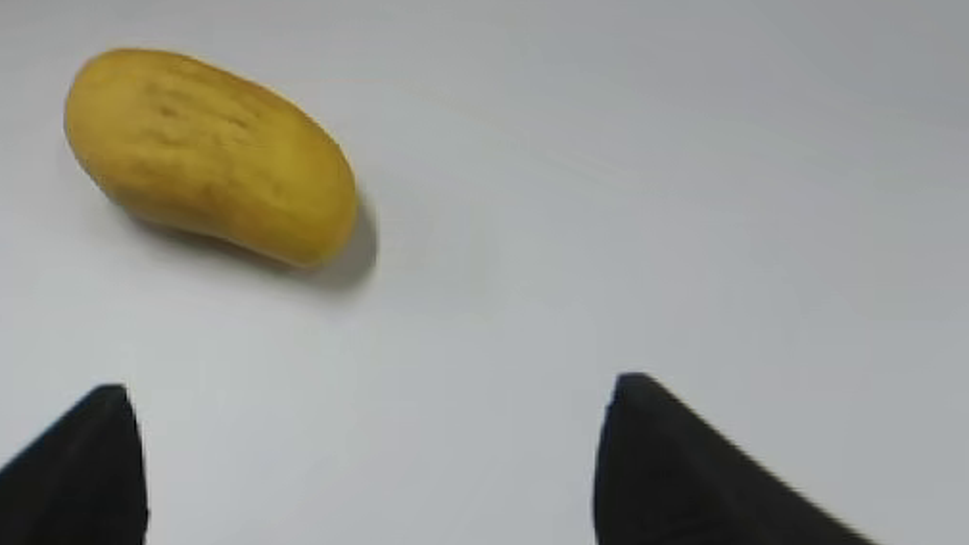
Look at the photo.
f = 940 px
I need the width of the mango at (196, 148). I need it in millimeters. Number only. -> 56
Tell me the actual length of the mango at (196, 148). I need it in millimeters. Number only. -> 106
